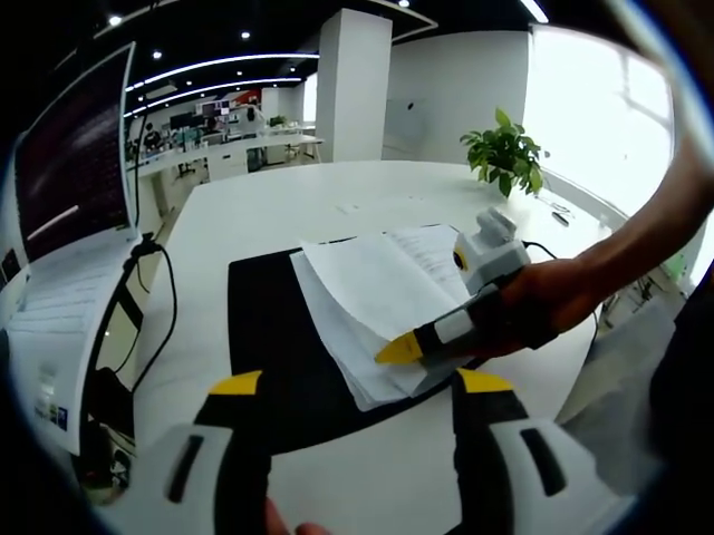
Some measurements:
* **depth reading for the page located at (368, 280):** 35.1 centimeters.
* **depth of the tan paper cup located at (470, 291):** No tan paper cup in this image.
